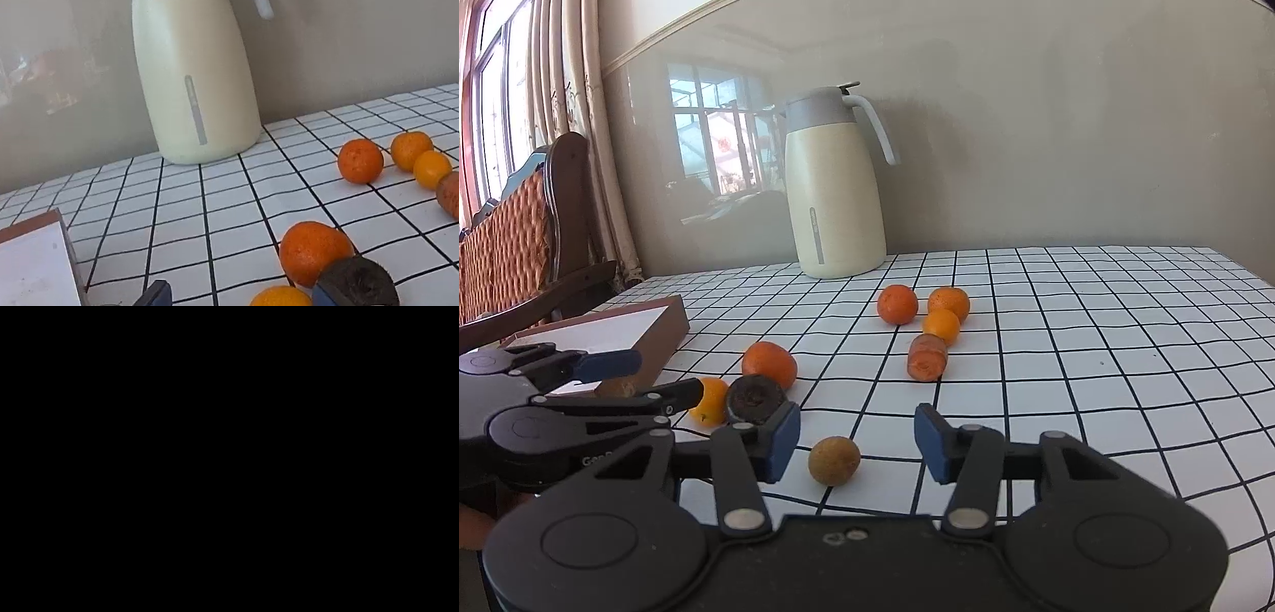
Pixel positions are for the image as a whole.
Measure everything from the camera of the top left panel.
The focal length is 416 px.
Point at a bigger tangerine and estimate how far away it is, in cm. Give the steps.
Position in the image: (314, 254)
Edges: (283, 271), (337, 230)
Span in the image = sqrt((337 - 283)^2 + (271 - 230)^2) = 68 px
Physical span: about 3.7 cm
Depth = focal length * physical span / span in the image = 416 * 3.7 / 68 = 22.6 cm
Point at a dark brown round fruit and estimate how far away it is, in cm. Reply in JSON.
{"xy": [362, 281], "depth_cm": 18.0}
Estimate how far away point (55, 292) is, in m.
0.275
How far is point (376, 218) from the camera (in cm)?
28.9
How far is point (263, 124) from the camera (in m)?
0.573
